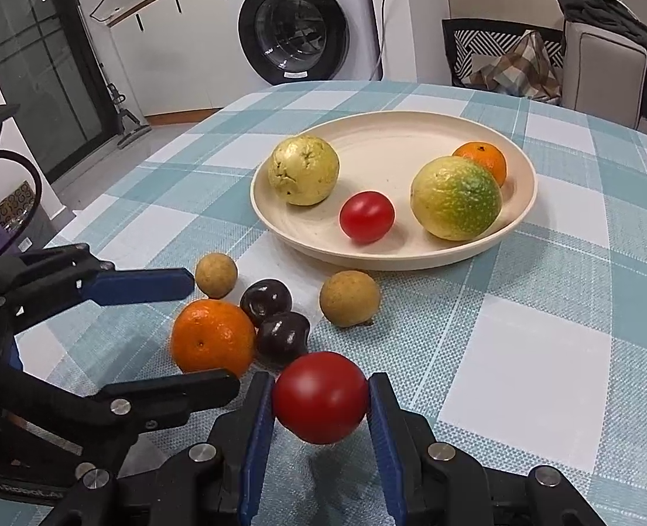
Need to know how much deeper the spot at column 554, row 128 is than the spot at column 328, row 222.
~7.3 cm

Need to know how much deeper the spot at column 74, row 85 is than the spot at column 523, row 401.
~155.2 cm

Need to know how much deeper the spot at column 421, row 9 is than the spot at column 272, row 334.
~84.2 cm

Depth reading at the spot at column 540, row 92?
~113.5 cm

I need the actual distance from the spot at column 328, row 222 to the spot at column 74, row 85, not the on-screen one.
~243.3 cm

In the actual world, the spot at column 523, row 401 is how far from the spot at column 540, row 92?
~148.1 cm

